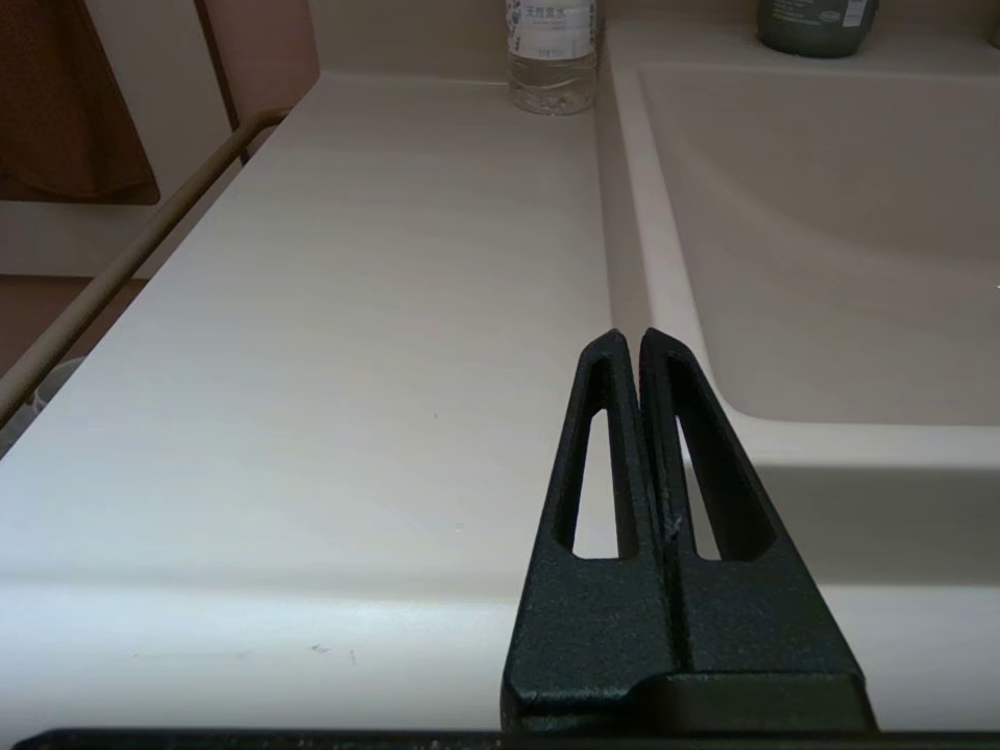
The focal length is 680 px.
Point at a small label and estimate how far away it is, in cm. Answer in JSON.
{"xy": [537, 31], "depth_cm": 46.8}
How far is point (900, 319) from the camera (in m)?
0.431
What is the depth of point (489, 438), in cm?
26.6
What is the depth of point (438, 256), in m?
0.355
